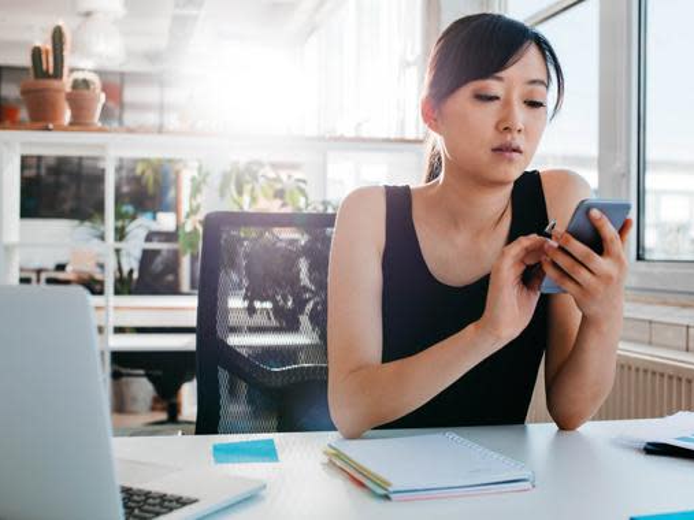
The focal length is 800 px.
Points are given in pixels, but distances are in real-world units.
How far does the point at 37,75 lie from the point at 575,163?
2000 mm

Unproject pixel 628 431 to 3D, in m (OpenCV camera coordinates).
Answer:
(0.40, 0.24, 1.15)

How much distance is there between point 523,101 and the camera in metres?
1.24

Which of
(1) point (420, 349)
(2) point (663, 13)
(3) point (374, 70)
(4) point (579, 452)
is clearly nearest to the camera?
(4) point (579, 452)

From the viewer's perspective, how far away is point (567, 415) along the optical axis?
3.97 feet

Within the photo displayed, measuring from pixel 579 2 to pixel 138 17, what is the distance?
22.1 feet

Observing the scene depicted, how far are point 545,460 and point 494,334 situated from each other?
0.17m

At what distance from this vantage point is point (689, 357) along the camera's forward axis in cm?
179

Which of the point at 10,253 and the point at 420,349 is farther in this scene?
the point at 10,253

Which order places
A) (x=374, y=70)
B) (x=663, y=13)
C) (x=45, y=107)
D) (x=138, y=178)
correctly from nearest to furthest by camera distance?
(x=663, y=13)
(x=45, y=107)
(x=374, y=70)
(x=138, y=178)

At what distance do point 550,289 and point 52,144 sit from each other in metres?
2.44

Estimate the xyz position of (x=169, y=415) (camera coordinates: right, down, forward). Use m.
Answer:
(-0.82, 0.72, 3.67)

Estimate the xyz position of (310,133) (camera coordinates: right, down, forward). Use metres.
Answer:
(-0.34, -1.17, 7.40)

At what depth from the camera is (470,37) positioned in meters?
1.25

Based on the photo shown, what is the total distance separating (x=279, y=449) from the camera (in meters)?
1.04

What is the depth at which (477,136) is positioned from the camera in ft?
4.05

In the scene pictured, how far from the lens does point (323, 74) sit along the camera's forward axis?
6959mm

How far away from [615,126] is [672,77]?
21cm

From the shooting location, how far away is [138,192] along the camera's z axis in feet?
32.1

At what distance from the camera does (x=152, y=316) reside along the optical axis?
327 centimetres

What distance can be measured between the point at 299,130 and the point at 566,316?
684 centimetres

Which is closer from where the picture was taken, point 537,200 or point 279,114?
point 537,200

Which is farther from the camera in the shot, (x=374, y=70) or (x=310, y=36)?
(x=310, y=36)
